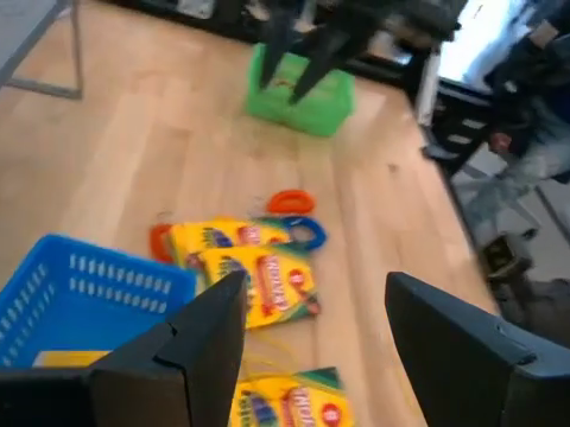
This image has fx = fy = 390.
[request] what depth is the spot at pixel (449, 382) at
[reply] 7.4cm or so.
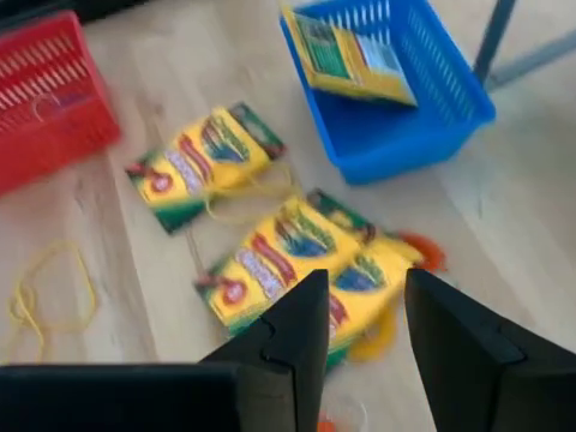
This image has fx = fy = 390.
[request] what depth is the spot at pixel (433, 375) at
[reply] 8.1cm or so.
